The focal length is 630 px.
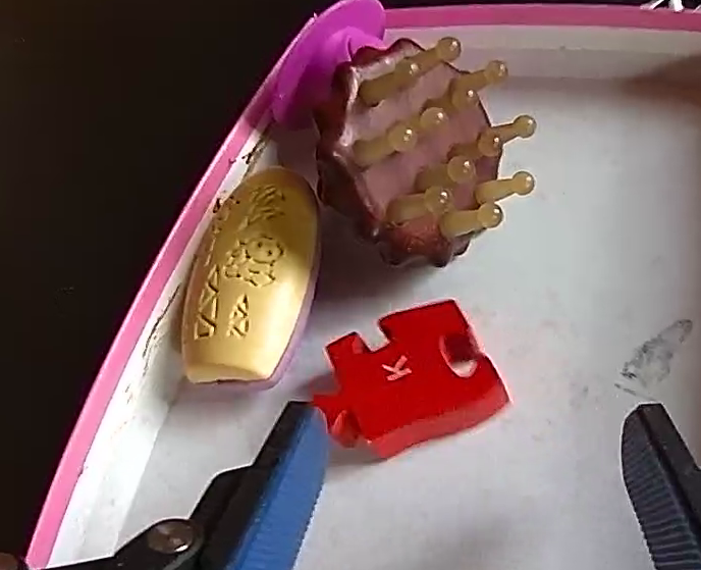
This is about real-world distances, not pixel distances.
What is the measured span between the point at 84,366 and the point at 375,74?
5.87 inches

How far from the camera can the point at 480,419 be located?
15.5cm

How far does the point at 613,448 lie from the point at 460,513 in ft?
0.14

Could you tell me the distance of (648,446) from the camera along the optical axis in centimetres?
9.5

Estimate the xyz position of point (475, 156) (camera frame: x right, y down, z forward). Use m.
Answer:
(0.033, -0.034, 0.161)

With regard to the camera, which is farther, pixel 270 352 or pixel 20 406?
pixel 20 406

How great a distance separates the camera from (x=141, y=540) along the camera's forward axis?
8.0cm

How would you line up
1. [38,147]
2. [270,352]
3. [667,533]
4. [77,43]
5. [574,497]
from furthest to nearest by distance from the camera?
[77,43] > [38,147] > [270,352] > [574,497] > [667,533]

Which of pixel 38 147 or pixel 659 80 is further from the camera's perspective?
pixel 38 147

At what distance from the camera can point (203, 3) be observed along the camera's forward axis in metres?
0.33

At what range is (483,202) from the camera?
0.530 feet

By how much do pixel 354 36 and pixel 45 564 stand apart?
7.57 inches

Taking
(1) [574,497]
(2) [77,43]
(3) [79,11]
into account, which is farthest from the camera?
(3) [79,11]

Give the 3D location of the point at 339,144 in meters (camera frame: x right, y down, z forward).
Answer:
(-0.003, -0.035, 0.157)

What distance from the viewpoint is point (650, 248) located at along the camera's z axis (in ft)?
0.54

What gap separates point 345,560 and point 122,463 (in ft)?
0.25

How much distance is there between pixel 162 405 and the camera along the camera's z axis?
192 mm

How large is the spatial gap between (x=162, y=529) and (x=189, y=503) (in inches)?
3.86

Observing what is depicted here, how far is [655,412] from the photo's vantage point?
0.333ft

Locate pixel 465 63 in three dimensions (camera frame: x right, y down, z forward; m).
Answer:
(0.041, -0.082, 0.219)

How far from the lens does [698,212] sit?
0.16 meters

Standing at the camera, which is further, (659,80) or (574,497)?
(659,80)

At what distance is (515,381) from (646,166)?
8.2 centimetres
